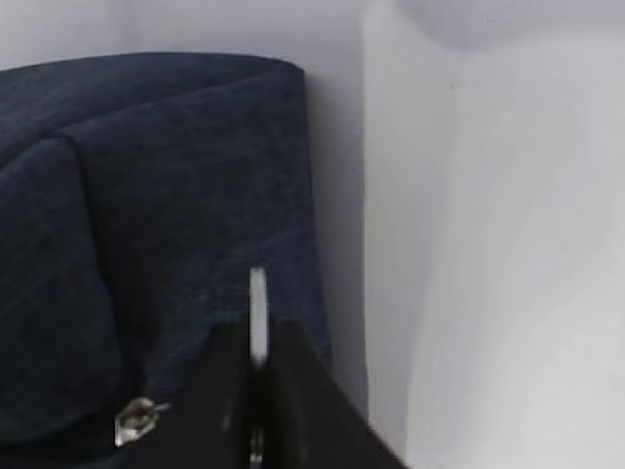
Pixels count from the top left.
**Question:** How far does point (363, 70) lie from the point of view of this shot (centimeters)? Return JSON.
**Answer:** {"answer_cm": 21.3}

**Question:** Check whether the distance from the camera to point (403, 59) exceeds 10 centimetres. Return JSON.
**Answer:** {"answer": true}

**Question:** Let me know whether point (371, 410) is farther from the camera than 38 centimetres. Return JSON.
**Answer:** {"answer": false}

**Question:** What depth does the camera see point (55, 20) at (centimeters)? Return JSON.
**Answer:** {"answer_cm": 30.4}

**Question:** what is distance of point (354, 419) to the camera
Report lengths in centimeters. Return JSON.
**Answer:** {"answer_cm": 8.9}

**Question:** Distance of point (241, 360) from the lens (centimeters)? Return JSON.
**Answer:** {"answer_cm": 10.1}

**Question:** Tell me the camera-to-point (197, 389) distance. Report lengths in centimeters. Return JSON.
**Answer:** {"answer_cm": 9.4}

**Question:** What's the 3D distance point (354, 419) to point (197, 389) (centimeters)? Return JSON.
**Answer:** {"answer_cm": 2.0}

